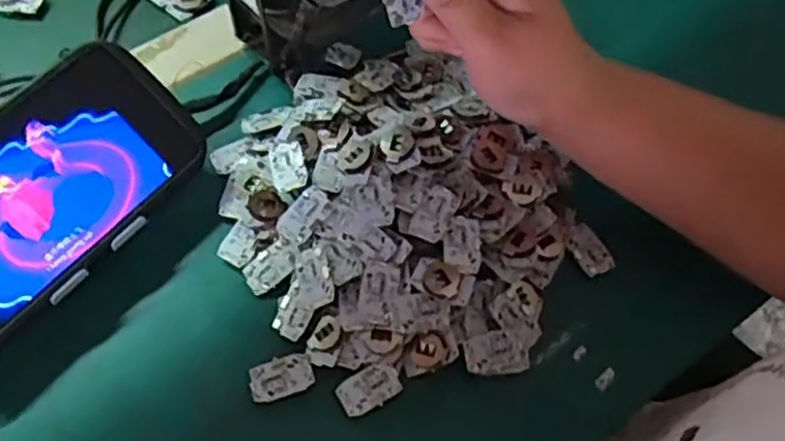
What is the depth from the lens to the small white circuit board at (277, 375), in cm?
35.1
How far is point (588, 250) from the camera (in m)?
0.39
